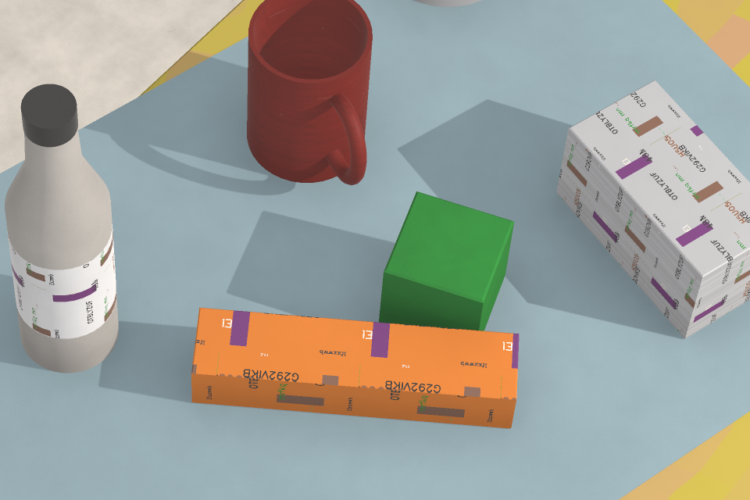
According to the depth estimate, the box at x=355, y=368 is 155 cm from the camera.
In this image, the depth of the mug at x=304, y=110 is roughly 160 cm.
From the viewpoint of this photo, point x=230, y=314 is 157 cm away.
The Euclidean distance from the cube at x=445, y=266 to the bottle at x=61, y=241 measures 24 cm.
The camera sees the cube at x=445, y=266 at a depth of 156 cm.
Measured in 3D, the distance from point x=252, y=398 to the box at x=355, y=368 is 7 cm.
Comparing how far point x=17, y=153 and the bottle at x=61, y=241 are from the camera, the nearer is the bottle at x=61, y=241.
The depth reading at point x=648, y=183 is 159 cm.
